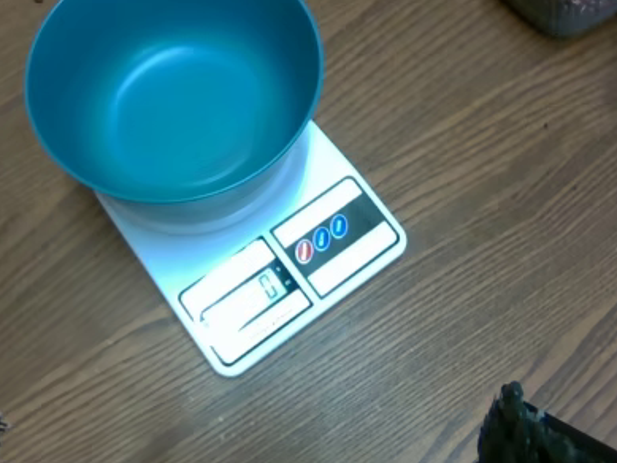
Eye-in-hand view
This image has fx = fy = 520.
the spot at column 578, row 80 farther than the empty blue bowl at column 173, row 88 by (mm): 71
camera range to the white scale at column 283, row 276 (mm): 330
distance the empty blue bowl at column 173, row 88 to the white scale at column 283, row 276 (mm): 149
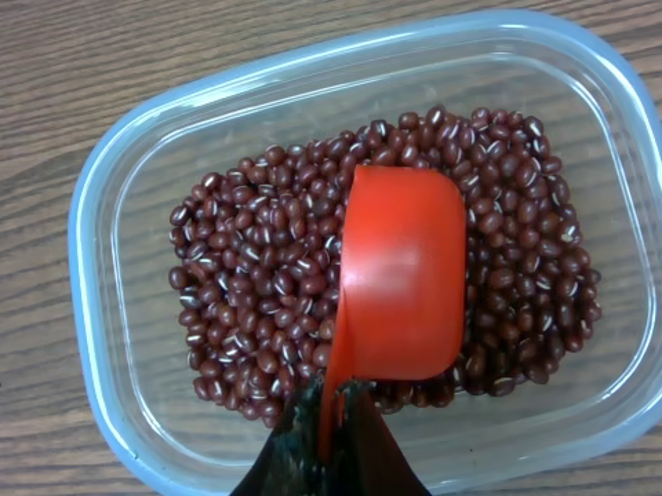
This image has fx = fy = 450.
the spot at column 127, row 364 farther than the spot at column 157, row 112 by (mm): 76
camera range to the spot at column 90, row 29 (mm): 217
distance the spot at column 127, row 364 to the spot at column 135, row 401 (mm): 16
